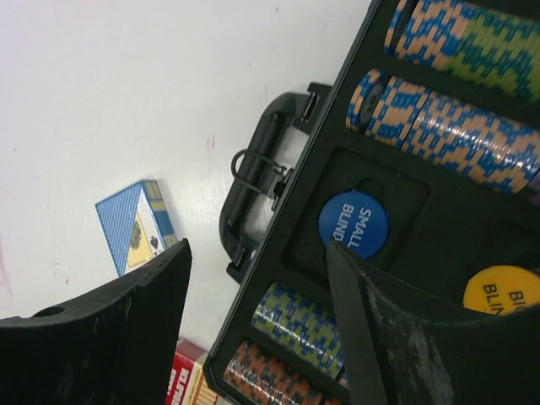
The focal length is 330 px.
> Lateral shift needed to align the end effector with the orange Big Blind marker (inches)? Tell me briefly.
Roughly 5.8 inches to the right.
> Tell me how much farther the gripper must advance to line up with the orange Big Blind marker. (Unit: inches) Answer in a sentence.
It's 0.3 inches.
